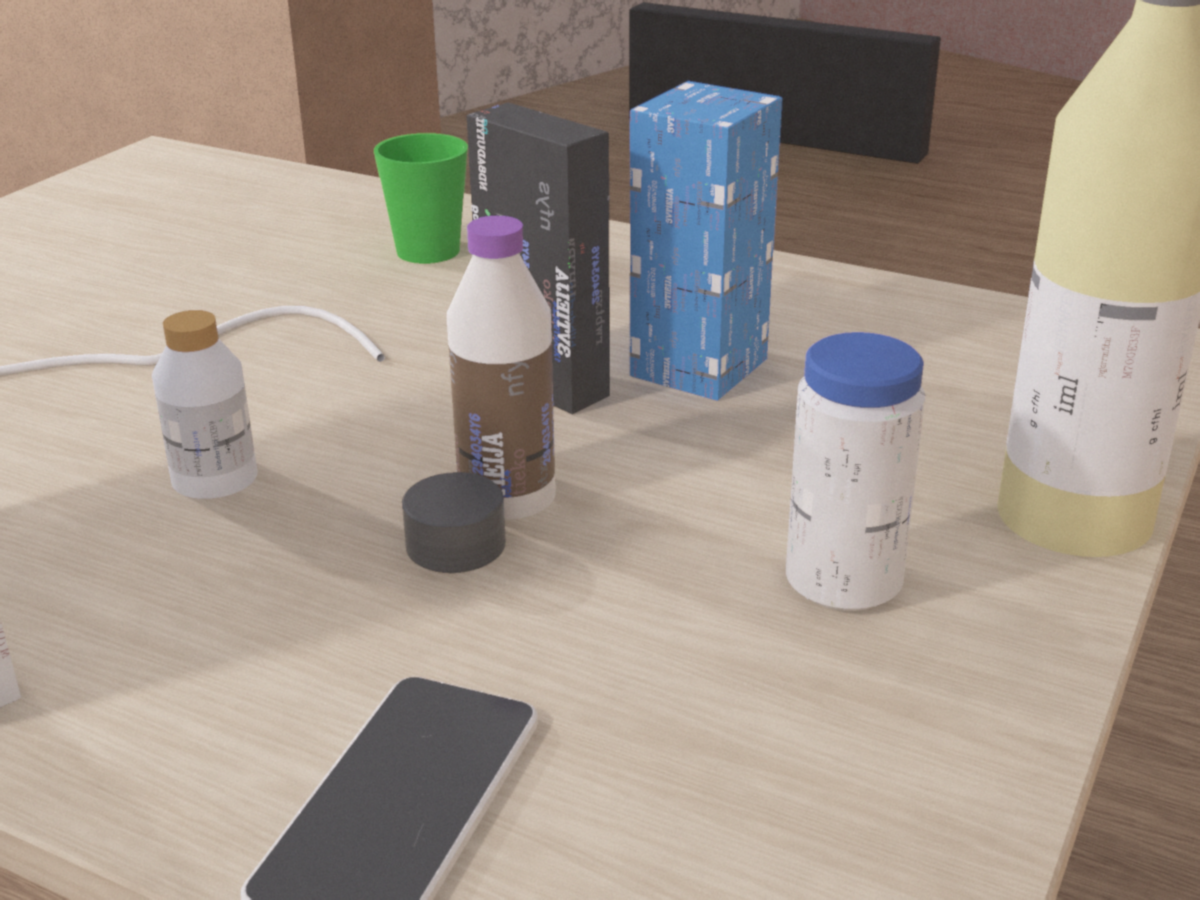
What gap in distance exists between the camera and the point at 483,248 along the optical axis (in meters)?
0.79

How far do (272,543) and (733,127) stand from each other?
37.0 centimetres

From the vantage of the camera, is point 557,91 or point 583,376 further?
point 557,91

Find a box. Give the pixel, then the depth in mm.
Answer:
(558, 230), 903 mm

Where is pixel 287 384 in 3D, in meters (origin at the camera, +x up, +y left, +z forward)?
(0.045, 0.214, 1.003)

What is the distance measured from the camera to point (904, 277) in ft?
3.78

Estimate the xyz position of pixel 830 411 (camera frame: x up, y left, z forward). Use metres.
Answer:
(0.019, -0.113, 0.716)

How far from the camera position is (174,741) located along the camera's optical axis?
2.264 feet

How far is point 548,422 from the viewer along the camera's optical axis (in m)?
0.84

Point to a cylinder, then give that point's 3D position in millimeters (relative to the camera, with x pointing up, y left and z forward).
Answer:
(454, 522), at (-39, 79, 792)

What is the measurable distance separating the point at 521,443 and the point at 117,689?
0.25 metres

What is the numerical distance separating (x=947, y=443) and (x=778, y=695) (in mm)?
279

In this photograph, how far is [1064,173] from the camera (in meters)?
0.74

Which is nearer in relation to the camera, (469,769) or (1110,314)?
(469,769)

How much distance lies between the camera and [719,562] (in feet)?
2.67

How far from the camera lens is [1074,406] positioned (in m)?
0.78

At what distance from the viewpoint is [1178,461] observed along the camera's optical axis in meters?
0.91

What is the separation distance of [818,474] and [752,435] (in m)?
0.20

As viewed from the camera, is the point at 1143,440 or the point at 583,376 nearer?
the point at 1143,440
